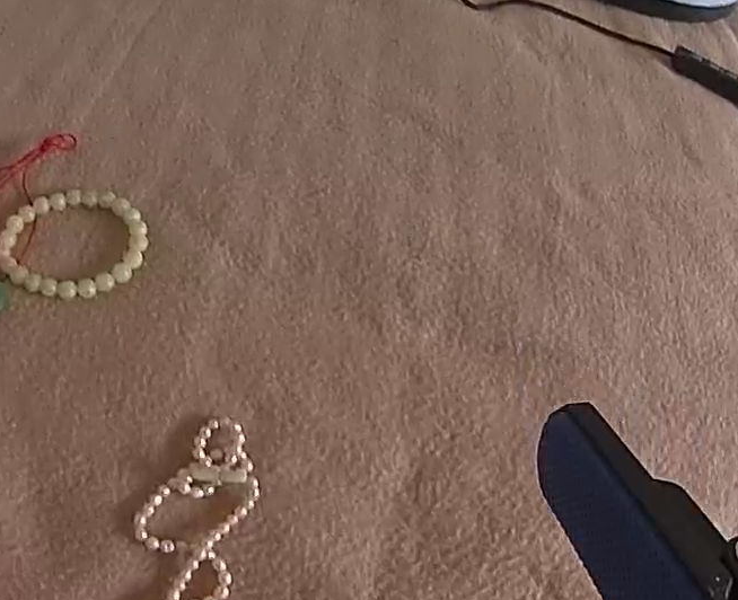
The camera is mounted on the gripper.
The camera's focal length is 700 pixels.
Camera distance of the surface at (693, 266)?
Somewhere near 31.4 cm.
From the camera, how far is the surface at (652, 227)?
32.2 cm.
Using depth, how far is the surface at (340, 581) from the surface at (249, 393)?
Close to 7.6 cm.
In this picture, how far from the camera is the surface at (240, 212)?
I'd estimate 29.0 cm.
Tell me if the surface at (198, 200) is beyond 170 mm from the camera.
yes
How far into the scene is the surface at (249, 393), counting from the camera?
Looks like 25.0 cm.
